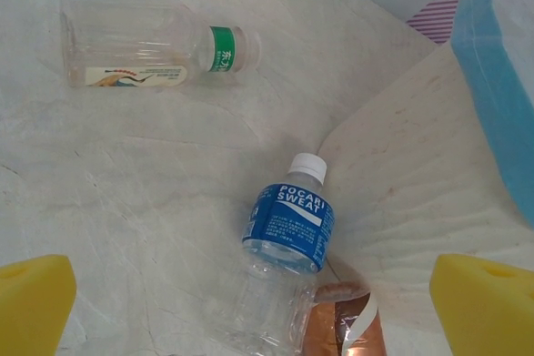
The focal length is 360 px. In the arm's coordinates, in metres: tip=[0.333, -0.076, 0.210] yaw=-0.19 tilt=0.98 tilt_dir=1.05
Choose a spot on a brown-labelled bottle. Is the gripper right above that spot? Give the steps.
Brown-labelled bottle: at (342, 324)
Spot straight below the gripper: (130, 296)
Gap right in the image ≈ 0.134 m
Gap up in the image ≈ -0.018 m
Image right, in the arm's axes = (cos(yaw), sin(yaw)) = (cos(-0.19), sin(-0.19)) = (0.982, -0.189)
Image up, in the arm's axes = (-sin(yaw), cos(yaw)) = (0.189, 0.982)
Move = gap right × image right + gap up × image up = 0.134 × (0.982, -0.189) + (-0.018) × (0.189, 0.982) = (0.128, -0.043) m
Goal = tip + move = (0.333, -0.076) + (0.128, -0.043) = (0.461, -0.119) m
Length of the move = √(0.128² + (-0.043)²) = 0.135 m
Lined up (within 0.02 m)? 0.135 ≥ 0.02, so no
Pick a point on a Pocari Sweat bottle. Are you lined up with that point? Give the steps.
Pocari Sweat bottle: at (287, 233)
Spot straight below the gripper: (130, 296)
Gap right in the image ≈ 0.091 m
Gap up in the image ≈ 0.041 m
Image right, in the arm's axes = (cos(yaw), sin(yaw)) = (cos(-0.19), sin(-0.19)) = (0.982, -0.189)
Image up, in the arm's axes = (-sin(yaw), cos(yaw)) = (0.189, 0.982)
Move = gap right × image right + gap up × image up = 0.091 × (0.982, -0.189) + 0.041 × (0.189, 0.982) = (0.097, 0.023) m
Goal = tip + move = (0.333, -0.076) + (0.097, 0.023) = (0.430, -0.053) m
Length of the move = √(0.097² + 0.023²) = 0.100 m
Lined up (within 0.02 m)? 0.100 ≥ 0.02, so no
